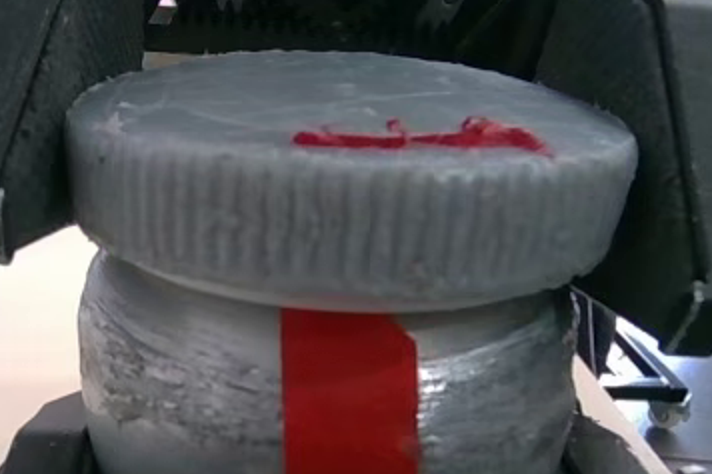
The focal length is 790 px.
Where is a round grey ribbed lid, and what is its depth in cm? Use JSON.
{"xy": [195, 181], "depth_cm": 5.6}
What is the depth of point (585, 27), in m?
0.080
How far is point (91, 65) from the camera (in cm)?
7.5
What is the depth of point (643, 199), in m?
0.063
